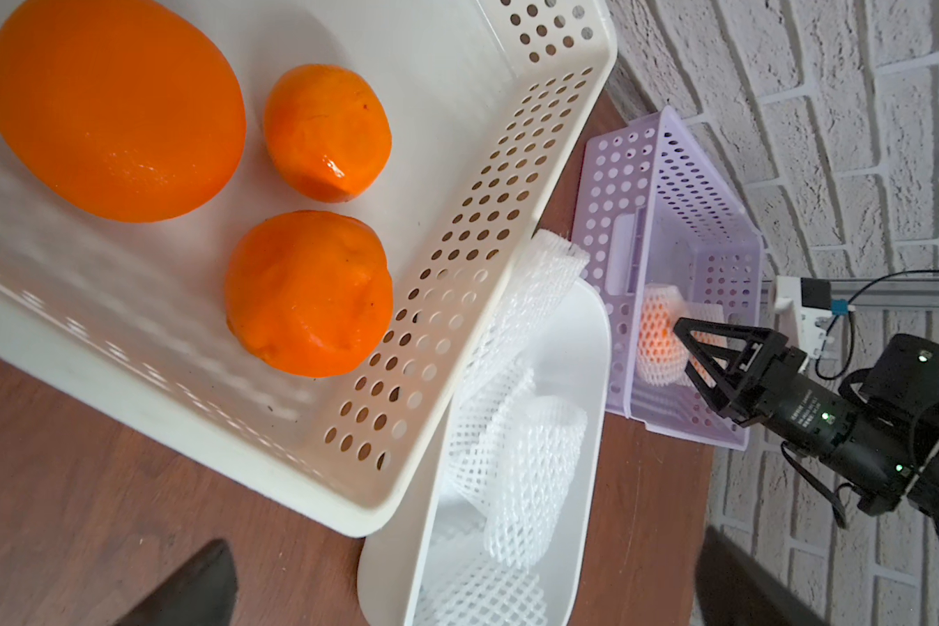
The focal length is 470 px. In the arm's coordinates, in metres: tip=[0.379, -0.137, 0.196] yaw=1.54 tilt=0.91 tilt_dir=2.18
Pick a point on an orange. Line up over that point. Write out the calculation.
Orange: at (114, 97)
Going straight down, the gripper lands at: (264, 443)
Gap right in the picture ≈ -0.040 m
Gap up in the picture ≈ 0.109 m
Picture right, in the arm's axes = (cos(yaw), sin(yaw)) = (cos(1.54), sin(1.54)) = (0.031, 1.000)
Picture up, in the arm's axes = (-sin(yaw), cos(yaw)) = (-1.000, 0.031)
Move = gap right * picture right + gap up * picture up = -0.040 * (0.031, 1.000) + 0.109 * (-1.000, 0.031) = (-0.110, -0.037) m
New position = tip + move = (0.379, -0.137) + (-0.110, -0.037) = (0.269, -0.174) m
Distance to move = sqrt((-0.110)^2 + (-0.037)^2) = 0.116 m
Lined up already (within 0.02 m)? 0.116 >= 0.02, so no
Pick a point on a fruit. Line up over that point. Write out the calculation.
Fruit: at (328, 132)
Going straight down, the gripper lands at: (264, 443)
Gap right in the picture ≈ 0.040 m
Gap up in the picture ≈ 0.119 m
Picture right, in the arm's axes = (cos(yaw), sin(yaw)) = (cos(1.54), sin(1.54)) = (0.031, 1.000)
Picture up, in the arm's axes = (-sin(yaw), cos(yaw)) = (-1.000, 0.031)
Move = gap right * picture right + gap up * picture up = 0.040 * (0.031, 1.000) + 0.119 * (-1.000, 0.031) = (-0.118, 0.044) m
New position = tip + move = (0.379, -0.137) + (-0.118, 0.044) = (0.261, -0.093) m
Distance to move = sqrt((-0.118)^2 + 0.044^2) = 0.126 m
Lined up already (within 0.02 m)? 0.126 >= 0.02, so no
